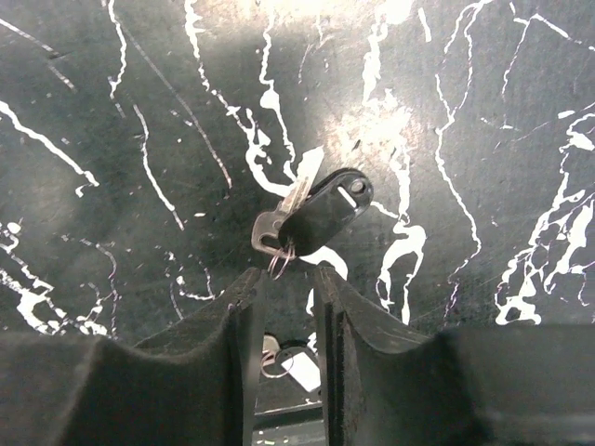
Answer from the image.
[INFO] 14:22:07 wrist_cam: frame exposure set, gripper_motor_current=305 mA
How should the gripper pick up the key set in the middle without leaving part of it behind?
Grip the tag firmly and lift gently.
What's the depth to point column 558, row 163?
16.3 cm
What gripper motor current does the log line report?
305 mA
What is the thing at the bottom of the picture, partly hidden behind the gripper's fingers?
It is a key ring with a dark tag that has a white label.
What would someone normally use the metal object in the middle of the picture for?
It is normally used to lock and unlock something, such as a door.
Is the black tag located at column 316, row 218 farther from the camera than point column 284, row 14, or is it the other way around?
the black tag located at column 316, row 218
